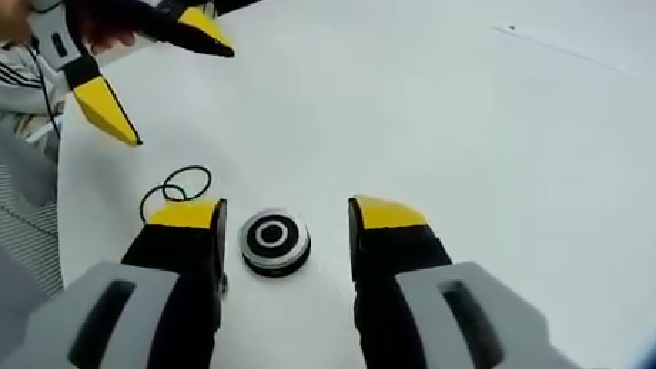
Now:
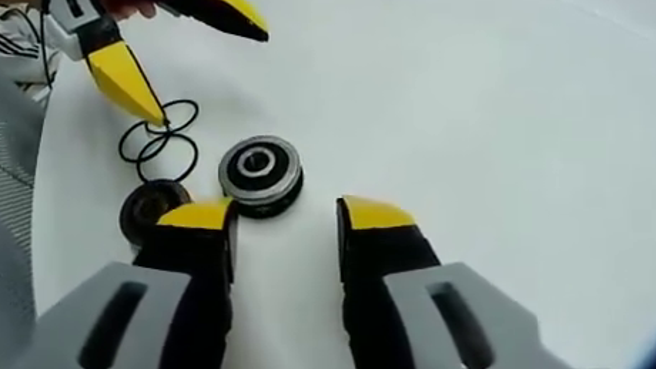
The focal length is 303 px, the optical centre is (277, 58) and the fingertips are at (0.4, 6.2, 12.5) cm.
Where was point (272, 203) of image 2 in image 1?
[286, 267]
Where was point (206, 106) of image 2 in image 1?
[217, 172]
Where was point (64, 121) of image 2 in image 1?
[78, 167]
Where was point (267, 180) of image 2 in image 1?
[281, 249]
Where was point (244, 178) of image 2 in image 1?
[261, 247]
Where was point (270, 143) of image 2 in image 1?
[282, 216]
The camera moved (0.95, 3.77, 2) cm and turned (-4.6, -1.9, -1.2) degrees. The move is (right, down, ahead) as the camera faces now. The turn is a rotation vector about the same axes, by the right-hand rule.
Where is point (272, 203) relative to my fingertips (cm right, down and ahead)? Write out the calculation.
Match in image 1: (286, 267)
Lens distortion: too large to triangulate
Depth by eye ~ 12.8 cm
Right of the camera ~ -0.2 cm
Down from the camera ~ 6.7 cm
From the fingertips = (right, down, depth) - fingertips = (-0.2, 6.7, 12.8) - (0.4, 6.2, 12.5) = (-0.6, 0.5, 0.3) cm
Is that point where the fingertips would close? yes
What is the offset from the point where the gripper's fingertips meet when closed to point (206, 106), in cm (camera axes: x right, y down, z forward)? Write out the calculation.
Match in image 1: (217, 172)
Lens distortion: too large to triangulate
Depth by eye ~ 22.2 cm
Right of the camera ~ -5.4 cm
Down from the camera ~ 3.6 cm
From the fingertips = (right, down, depth) - fingertips = (-5.4, 3.6, 22.2) - (0.4, 6.2, 12.5) = (-5.8, -2.6, 9.7) cm
Is that point where the fingertips would close? no
